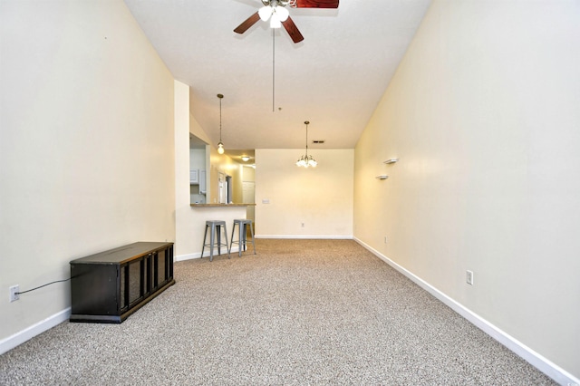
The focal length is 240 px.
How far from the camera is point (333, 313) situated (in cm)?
229

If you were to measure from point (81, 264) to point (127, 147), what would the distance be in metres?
1.46

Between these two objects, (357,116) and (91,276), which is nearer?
(91,276)

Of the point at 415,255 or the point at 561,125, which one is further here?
the point at 415,255

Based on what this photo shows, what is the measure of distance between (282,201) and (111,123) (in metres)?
4.87

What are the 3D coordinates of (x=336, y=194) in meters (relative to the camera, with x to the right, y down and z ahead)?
(1.37, 0.04, 7.09)

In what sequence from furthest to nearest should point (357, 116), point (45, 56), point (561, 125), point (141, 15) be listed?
1. point (357, 116)
2. point (141, 15)
3. point (45, 56)
4. point (561, 125)

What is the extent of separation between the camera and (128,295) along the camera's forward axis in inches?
86.9

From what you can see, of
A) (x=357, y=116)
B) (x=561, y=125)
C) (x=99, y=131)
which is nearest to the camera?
(x=561, y=125)

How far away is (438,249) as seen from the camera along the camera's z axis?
2.64m

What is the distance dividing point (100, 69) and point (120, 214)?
1561 millimetres

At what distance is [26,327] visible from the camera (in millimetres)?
1797

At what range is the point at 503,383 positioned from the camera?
1395 millimetres

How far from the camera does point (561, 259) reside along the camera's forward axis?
4.64ft

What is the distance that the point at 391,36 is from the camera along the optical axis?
335 centimetres

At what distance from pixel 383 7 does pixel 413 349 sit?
363 cm

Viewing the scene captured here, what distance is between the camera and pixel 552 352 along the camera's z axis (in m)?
1.45

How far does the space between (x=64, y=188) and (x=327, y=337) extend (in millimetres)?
2531

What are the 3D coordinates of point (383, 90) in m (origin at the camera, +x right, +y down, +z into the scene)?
(1.71, -1.87, 4.39)

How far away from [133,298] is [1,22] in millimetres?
2317

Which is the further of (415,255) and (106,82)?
(415,255)

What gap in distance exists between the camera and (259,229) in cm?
706

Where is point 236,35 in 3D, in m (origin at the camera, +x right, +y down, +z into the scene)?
(-0.76, -2.25, 3.45)
